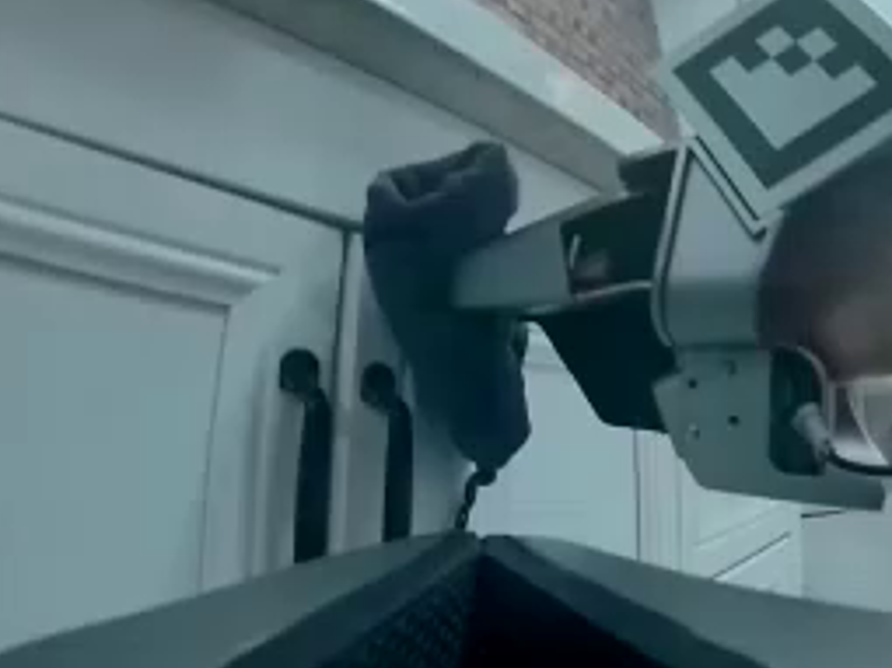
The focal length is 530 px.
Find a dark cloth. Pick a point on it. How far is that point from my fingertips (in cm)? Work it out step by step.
Where the fingertips would meet: pixel (505, 508), depth: about 11.0 cm
Dark cloth: pixel (442, 211), depth: about 21.6 cm
Ahead = object depth - fingertip depth = 21.6 - 11.0 = 10.6 cm
Right of the fingertips: about -1.9 cm
Down from the fingertips: about -7.6 cm
Straight-line distance = sqrt(ahead^2 + right^2 + down^2) = sqrt(10.6^2 + (-1.9)^2 + (-7.6)^2) = 13.2 cm
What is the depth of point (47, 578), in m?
0.14
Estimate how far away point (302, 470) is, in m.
0.20
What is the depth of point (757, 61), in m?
0.14
